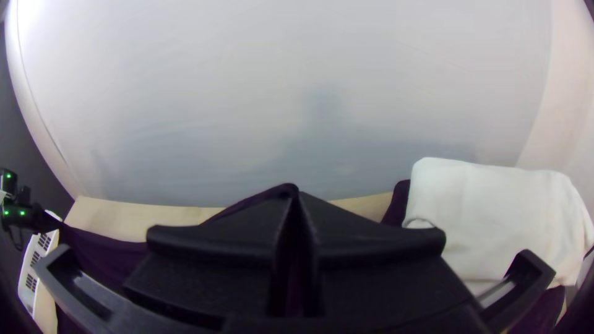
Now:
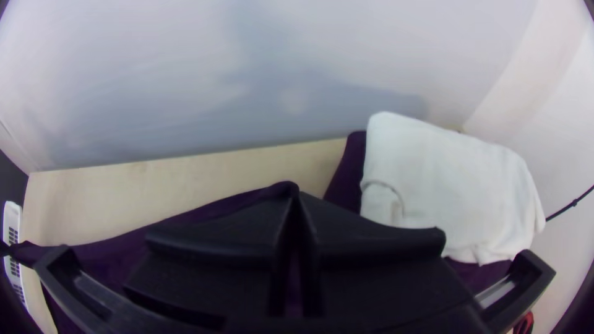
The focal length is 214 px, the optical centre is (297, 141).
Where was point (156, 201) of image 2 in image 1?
hidden
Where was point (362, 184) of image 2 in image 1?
[403, 223]
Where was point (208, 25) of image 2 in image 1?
[263, 88]
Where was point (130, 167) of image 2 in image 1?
[185, 211]
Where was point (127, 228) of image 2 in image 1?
hidden
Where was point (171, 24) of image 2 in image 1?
[230, 86]
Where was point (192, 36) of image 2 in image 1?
[249, 98]
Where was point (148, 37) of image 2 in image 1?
[209, 96]
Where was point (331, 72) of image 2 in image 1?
[379, 130]
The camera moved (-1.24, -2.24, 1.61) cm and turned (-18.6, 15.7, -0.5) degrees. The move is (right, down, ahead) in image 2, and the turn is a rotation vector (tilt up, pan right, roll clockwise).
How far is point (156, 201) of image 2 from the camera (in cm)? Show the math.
In image 1: hidden, so can't triangulate
Estimated depth ~ 25.0 cm
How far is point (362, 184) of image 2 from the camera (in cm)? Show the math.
In image 1: (403, 223)
Lens distortion: too large to triangulate
Estimated depth ~ 16.6 cm
